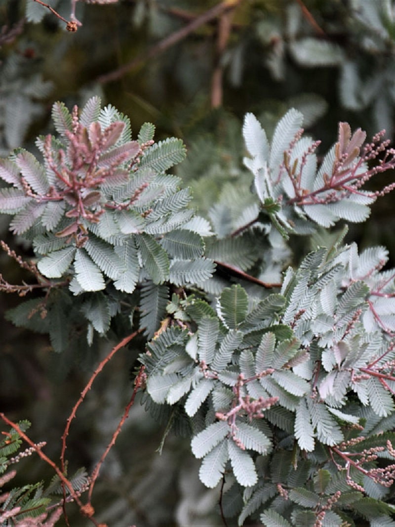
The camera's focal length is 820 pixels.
Operator: Tell me how wide the frond-like leaf at (153, 258) is.
Robot: 0.4 in
Operator: Work out how far the bipinnate leaf at (284, 136) is from the camera's viewpoint.
Robot: 15.7 in
Operator: Looking at the picture, what's the actual width of the green leaf at (304, 427)?
Robot: 0.3 in
Operator: Grasp planning: width of the bipinnate leaf at (284, 136)?
Robot: 0.4 in
Operator: The frond-like leaf at (153, 258) — real length?
Robot: 0.9 in
Operator: how long is the bipinnate leaf at (284, 136)
Robot: 1.2 in
Operator: How long would the green leaf at (304, 427) be if I held it up to a ruler?
Robot: 0.9 in
